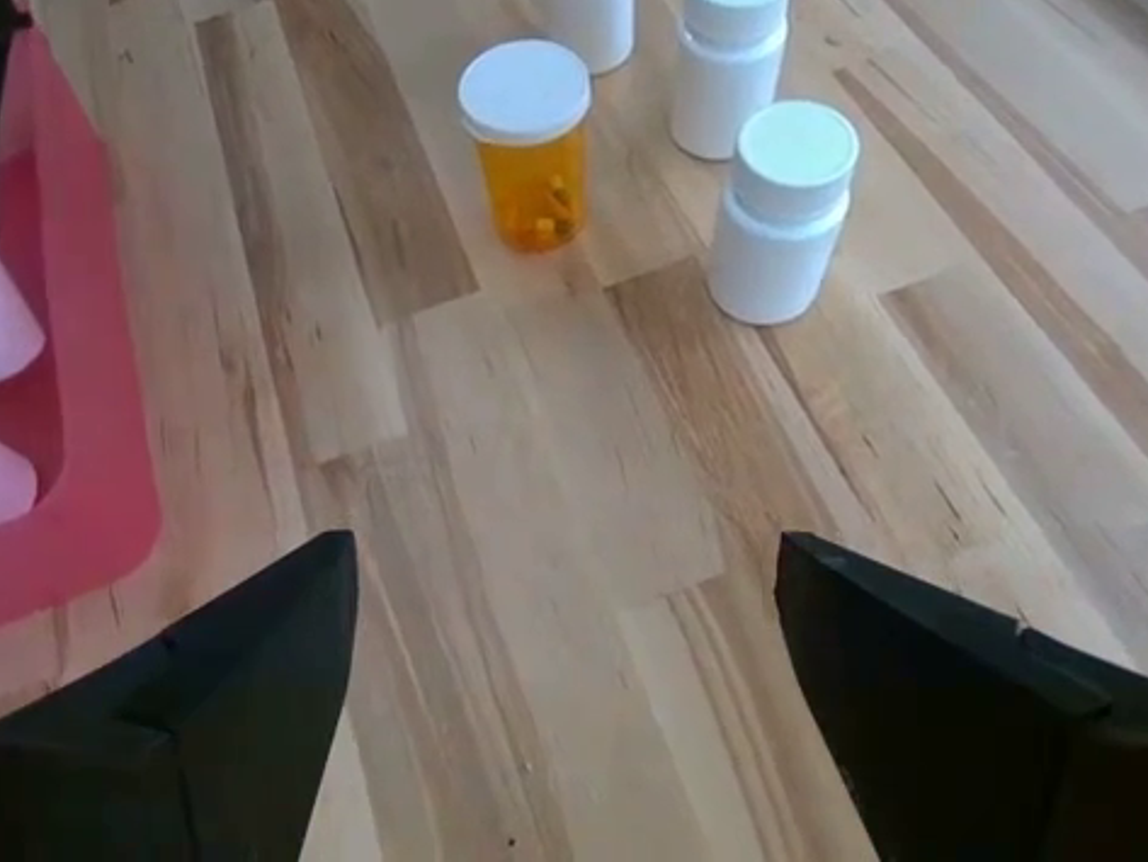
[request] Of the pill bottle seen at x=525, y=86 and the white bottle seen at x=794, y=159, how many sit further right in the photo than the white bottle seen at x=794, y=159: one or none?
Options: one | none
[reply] none
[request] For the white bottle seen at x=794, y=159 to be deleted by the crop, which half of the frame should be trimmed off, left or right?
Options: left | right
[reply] right
